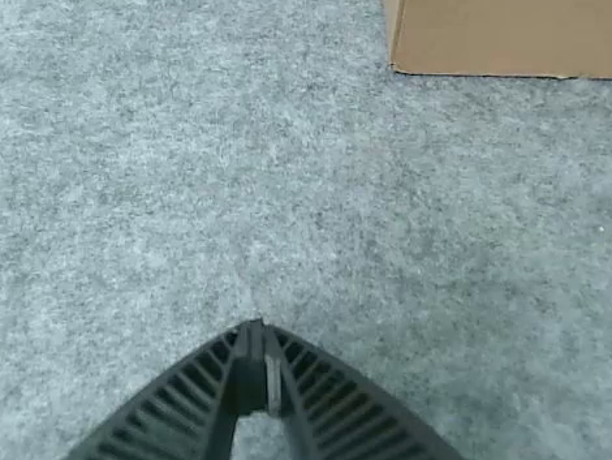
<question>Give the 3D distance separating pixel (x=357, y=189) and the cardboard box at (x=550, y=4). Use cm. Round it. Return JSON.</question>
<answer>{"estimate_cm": 9}</answer>
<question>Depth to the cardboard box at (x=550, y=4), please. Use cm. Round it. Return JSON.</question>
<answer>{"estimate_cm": 21}</answer>
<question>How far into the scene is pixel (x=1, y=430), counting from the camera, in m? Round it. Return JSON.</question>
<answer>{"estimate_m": 0.16}</answer>
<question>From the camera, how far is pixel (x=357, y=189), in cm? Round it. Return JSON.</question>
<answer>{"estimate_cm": 21}</answer>
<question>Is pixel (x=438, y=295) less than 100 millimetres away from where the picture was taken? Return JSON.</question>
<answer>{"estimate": false}</answer>
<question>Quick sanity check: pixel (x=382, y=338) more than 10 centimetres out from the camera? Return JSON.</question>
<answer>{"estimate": true}</answer>
